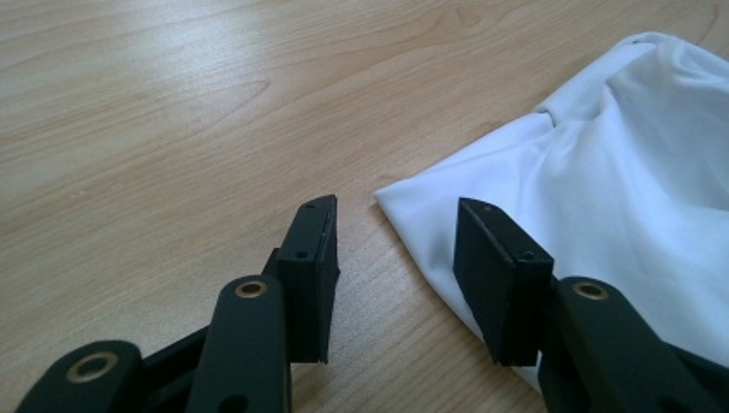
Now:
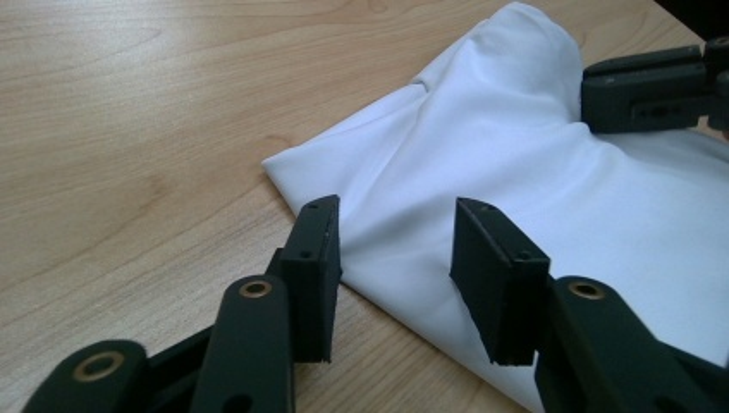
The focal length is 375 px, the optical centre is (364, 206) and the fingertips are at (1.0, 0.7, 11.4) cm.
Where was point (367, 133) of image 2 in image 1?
[481, 165]
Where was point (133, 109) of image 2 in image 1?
[254, 163]
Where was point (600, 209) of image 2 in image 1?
out of view
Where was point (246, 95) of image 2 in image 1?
[354, 136]
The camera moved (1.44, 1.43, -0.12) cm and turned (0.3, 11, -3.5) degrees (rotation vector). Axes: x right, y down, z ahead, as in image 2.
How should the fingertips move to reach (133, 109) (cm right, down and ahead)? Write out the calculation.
Match in image 1: (254, 163)
Lens distortion: small
With the camera's turn undone = (254, 163) rotated by (-0.3, -11, 3.5) degrees = (173, 152)
Shift in y = 152 − 109 = 43 px
Pixels from centre = 152 − 206 = -54 px
Depth = (focal length × move down − pixels from centre × move ahead) / shift = (375 × 1.43 − (-54) × (-0.12)) / 43 = (536.25 − 6.48) / 43 = 529.77 / 43 = 12.3 cm
Right of the camera = (x − centre x) × depth / focal length = (133 − 364) × 12.3 / 375 = -7.6 cm
Down from the camera = (y − centre y) × depth / focal length = (109 − 206) × 12.3 / 375 = -3.2 cm
From the fingertips = (right, down, depth) − fingertips = (-7.6, -3.2, 12.3) − (1.0, 0.7, 11.4) = (-8.6, -3.9, 0.9) cm
Would the fingertips close on that exact spot? no
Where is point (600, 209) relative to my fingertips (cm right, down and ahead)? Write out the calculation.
Match in image 1: out of view, so can't triangulate
Estimated depth ≈ 12.4 cm
Right of the camera = (x − centre x) × depth / focal length = (600 − 364) × 12.4 / 375 = 7.8 cm
Down from the camera = (y − centre y) × depth / focal length = (209 − 206) × 12.4 / 375 = 0.1 cm
From the fingertips = (right, down, depth) − fingertips = (7.8, 0.1, 12.4) − (1.0, 0.7, 11.4) = (6.8, -0.6, 1.0) cm
Would the fingertips close on that exact spot? no
